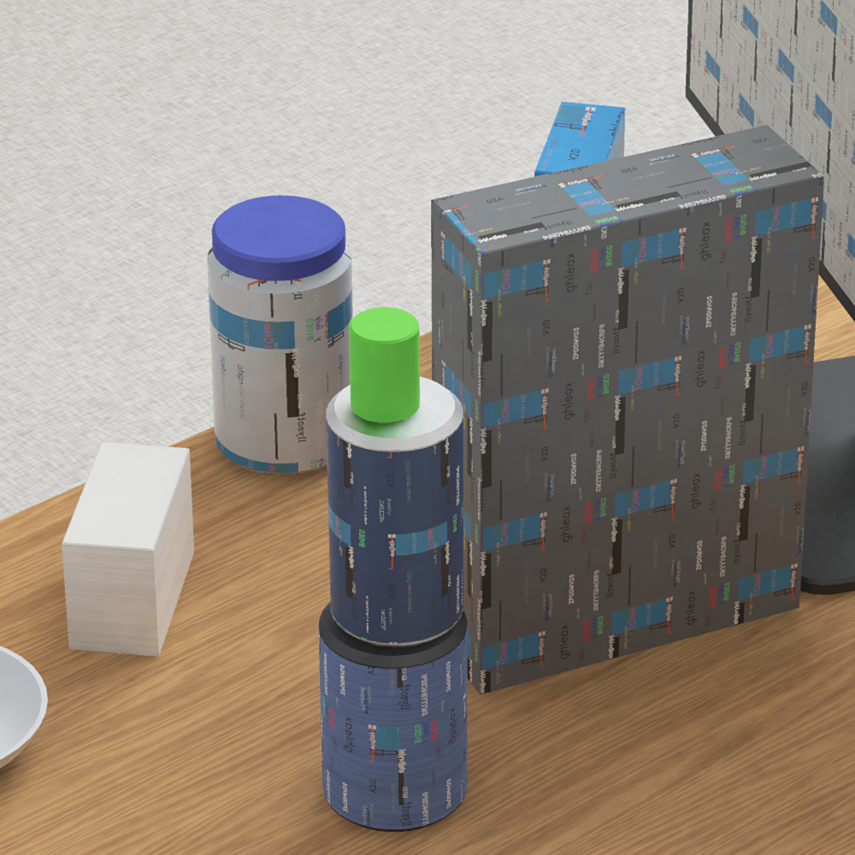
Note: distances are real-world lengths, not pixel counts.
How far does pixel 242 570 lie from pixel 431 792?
0.836ft

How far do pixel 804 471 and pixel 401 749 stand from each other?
0.293m

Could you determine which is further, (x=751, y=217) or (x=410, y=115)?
(x=410, y=115)

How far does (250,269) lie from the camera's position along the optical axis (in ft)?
6.956

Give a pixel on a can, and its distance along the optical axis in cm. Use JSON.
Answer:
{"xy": [393, 728], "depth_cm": 187.8}

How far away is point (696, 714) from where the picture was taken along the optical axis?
200.0cm

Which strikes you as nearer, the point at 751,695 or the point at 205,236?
the point at 751,695

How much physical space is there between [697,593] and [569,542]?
0.311ft

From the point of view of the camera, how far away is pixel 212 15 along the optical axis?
13.672 feet

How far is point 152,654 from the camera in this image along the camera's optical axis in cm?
204.5

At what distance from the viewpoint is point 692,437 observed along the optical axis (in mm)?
1985

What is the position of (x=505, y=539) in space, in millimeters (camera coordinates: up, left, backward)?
(-58, -41, -1967)

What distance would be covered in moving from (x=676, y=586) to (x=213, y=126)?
6.526ft

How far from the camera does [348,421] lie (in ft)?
5.944

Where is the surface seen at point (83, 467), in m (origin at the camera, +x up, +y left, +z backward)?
(-0.036, 0.309, -3.408)

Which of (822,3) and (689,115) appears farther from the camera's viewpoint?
(689,115)

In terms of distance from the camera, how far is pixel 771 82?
2.227 meters

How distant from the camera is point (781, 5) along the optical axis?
218.9 centimetres

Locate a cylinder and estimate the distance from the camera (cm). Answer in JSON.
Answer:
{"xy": [384, 364], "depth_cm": 179.1}
